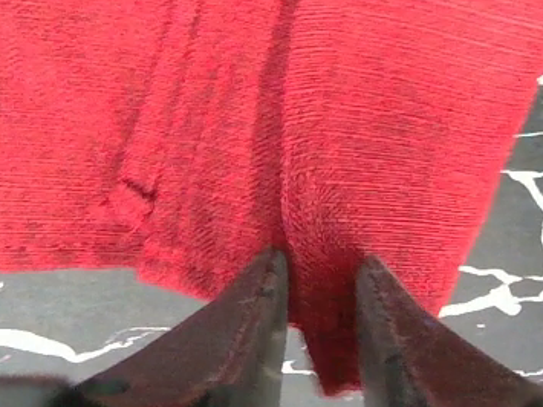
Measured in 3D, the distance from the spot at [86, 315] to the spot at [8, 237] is four centimetres.
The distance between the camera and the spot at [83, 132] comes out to fifteen centimetres.
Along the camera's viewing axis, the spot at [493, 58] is fourteen centimetres out.
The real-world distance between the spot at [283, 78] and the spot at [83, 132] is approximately five centimetres.
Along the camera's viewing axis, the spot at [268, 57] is fourteen centimetres out.
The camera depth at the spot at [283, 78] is fourteen centimetres.
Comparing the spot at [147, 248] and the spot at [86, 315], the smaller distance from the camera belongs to the spot at [147, 248].
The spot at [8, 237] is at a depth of sixteen centimetres.
